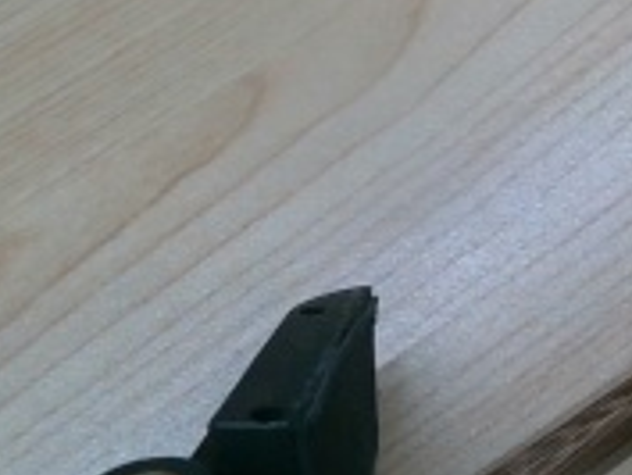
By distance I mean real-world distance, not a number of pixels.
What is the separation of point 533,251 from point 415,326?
0.02 meters

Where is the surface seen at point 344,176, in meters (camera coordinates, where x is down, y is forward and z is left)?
(-0.009, 0.126, -0.005)

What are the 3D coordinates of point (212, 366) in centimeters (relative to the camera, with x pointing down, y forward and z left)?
(1.9, 11.6, 1.4)

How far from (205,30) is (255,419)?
9.0 centimetres

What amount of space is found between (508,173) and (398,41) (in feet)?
0.10

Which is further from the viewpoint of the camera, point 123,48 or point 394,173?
point 123,48

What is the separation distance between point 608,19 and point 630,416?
70 millimetres

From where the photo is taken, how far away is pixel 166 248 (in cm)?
12.6

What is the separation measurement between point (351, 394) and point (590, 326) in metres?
0.04

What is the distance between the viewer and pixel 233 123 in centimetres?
13.4

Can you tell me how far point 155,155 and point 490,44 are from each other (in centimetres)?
5.8

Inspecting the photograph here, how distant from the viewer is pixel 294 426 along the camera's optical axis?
0.224 ft

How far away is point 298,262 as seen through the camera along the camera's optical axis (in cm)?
12.1

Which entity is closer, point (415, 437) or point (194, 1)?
point (415, 437)

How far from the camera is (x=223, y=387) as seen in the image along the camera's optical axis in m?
0.11

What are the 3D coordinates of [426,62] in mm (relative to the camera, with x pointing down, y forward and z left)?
(-29, 133, -19)

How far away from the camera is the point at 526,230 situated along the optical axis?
11.6 centimetres

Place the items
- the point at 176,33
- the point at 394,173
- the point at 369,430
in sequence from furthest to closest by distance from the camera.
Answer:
the point at 176,33, the point at 394,173, the point at 369,430

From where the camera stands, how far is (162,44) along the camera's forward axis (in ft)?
0.47

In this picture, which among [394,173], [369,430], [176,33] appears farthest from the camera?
[176,33]

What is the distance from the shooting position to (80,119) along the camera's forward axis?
140mm

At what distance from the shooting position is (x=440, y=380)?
0.11 m

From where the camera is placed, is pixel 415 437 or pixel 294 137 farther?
pixel 294 137
